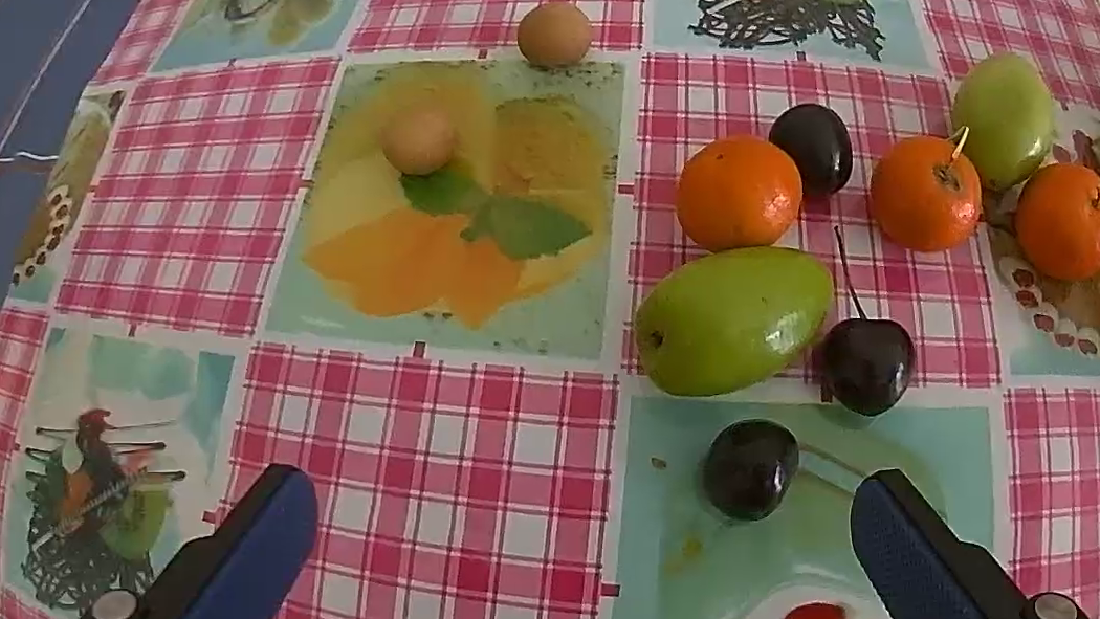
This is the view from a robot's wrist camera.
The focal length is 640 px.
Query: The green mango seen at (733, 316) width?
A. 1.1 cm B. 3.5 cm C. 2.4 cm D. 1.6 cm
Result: B.
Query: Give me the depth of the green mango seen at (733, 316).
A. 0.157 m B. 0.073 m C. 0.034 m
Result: A.
